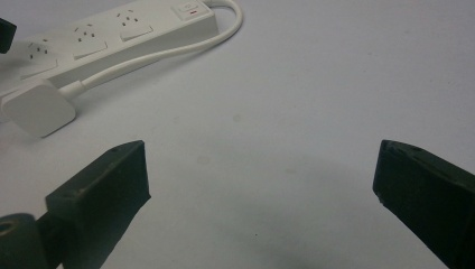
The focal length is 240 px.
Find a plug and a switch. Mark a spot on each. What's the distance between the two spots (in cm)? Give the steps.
Plug: pixel (37, 108), depth ~ 18.1 cm
Switch: pixel (132, 34), depth ~ 23.3 cm
Offset across the image ~ 9.1 cm
Depth offset = 23.3 - 18.1 = 5.2 cm
Distance = sqrt(offset across the image**2 + depth offset**2) = sqrt(9.1**2 + 5.2**2) = 10.5 cm
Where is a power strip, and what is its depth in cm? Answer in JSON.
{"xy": [68, 58], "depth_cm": 22.3}
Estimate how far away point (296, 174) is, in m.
0.152
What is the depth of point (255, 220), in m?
0.137
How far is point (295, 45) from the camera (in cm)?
23.6
